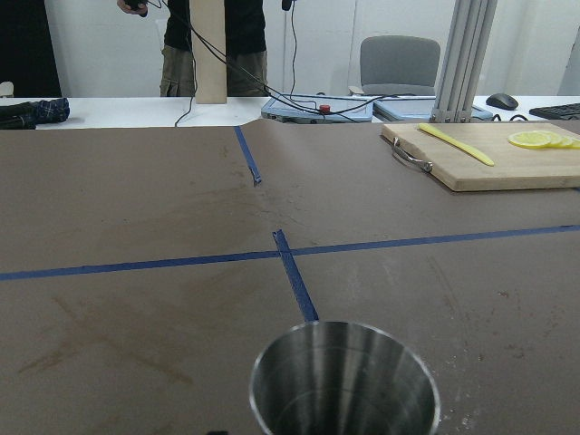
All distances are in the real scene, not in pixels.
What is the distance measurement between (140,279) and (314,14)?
97.70 inches

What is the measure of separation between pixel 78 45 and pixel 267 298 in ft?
7.959

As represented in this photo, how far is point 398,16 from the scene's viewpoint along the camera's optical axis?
2588 millimetres

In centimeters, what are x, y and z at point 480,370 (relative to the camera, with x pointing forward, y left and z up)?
(26.7, -12.1, -9.5)

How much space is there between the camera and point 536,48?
94.84 inches

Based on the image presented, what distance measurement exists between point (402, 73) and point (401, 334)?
7.470ft

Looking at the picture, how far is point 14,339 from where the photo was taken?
27.2 cm

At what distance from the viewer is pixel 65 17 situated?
2165 mm

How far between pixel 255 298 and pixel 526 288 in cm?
22.3

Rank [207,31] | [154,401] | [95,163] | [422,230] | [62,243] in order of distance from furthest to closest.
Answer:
[207,31]
[95,163]
[422,230]
[62,243]
[154,401]

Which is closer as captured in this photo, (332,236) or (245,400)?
(245,400)

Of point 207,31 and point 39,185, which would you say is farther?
point 207,31

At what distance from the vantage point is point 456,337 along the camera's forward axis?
11.49 inches

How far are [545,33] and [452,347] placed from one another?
270.4 cm

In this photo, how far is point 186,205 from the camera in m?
0.452

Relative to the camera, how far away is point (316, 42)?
254.3 cm

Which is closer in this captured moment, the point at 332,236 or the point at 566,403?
the point at 566,403

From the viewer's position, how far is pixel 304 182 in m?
0.518

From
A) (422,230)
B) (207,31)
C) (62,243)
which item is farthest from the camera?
(207,31)

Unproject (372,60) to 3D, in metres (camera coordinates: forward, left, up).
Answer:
(2.269, -0.438, 0.860)

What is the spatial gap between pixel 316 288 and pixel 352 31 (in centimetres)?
255.8

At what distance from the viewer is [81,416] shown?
0.742 feet

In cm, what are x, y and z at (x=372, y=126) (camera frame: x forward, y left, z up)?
(75.0, -14.6, 16.6)
